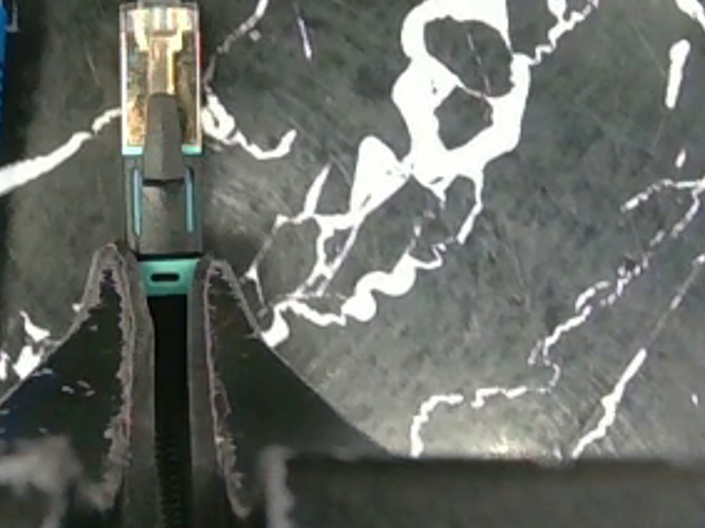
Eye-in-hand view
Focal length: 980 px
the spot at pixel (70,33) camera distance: 14.5 centimetres.
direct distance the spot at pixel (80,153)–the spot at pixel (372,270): 5.0 centimetres.
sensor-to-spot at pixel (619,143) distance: 16.9 centimetres.
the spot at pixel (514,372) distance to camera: 16.7 centimetres.
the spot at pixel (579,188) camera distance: 16.8 centimetres.
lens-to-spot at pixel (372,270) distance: 16.0 centimetres.
